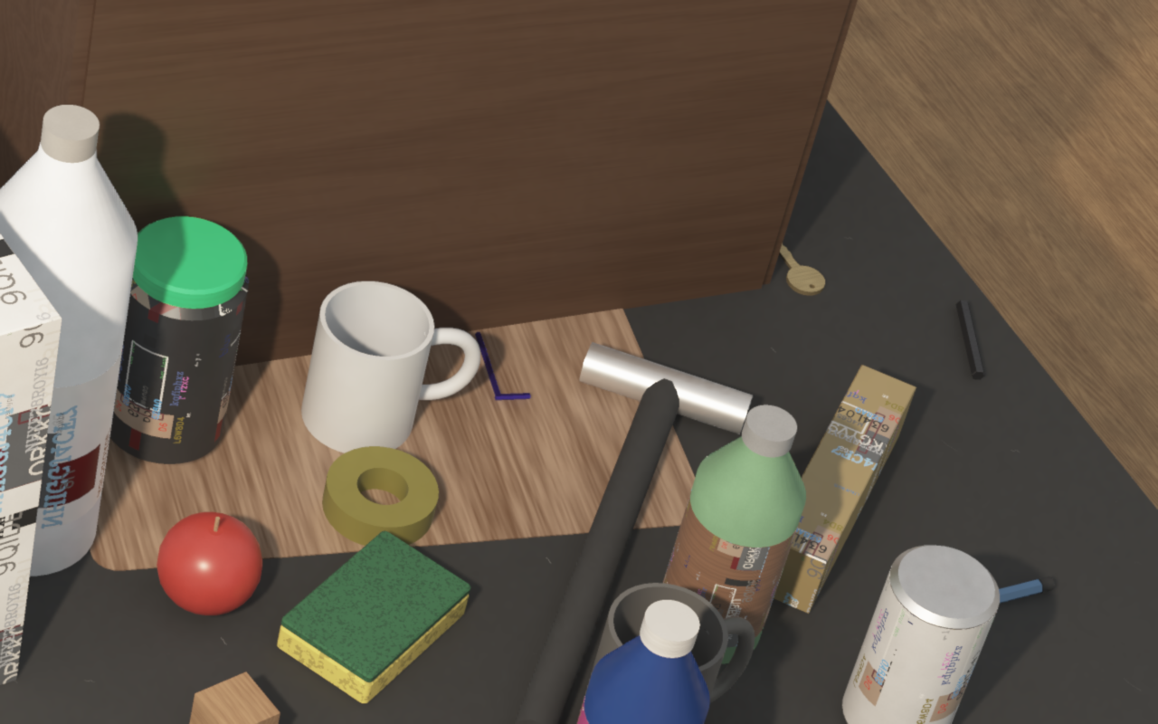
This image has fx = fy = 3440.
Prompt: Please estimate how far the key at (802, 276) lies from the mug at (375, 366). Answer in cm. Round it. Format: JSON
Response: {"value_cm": 38}

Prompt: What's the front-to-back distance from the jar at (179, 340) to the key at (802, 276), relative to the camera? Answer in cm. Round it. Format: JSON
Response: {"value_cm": 32}

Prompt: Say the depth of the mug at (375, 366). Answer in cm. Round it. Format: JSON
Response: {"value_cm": 210}

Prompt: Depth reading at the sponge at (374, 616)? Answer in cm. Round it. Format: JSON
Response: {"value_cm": 202}

